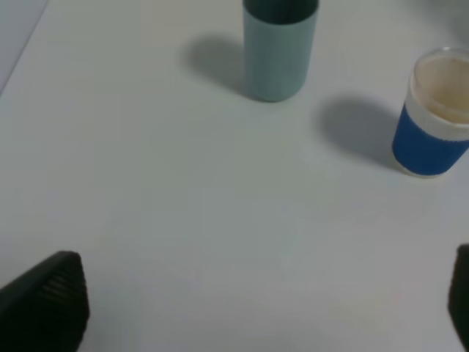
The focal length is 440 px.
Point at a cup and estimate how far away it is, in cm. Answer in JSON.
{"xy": [279, 26], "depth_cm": 35.8}
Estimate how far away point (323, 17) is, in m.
0.502
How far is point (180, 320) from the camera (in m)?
0.330
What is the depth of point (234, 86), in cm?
45.6
